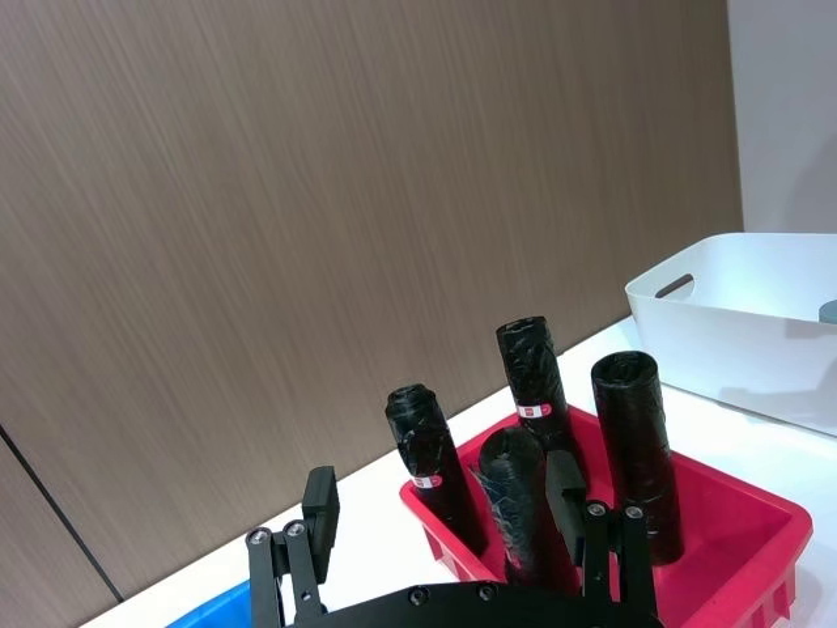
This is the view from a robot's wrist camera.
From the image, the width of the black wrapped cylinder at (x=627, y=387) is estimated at 4 cm.
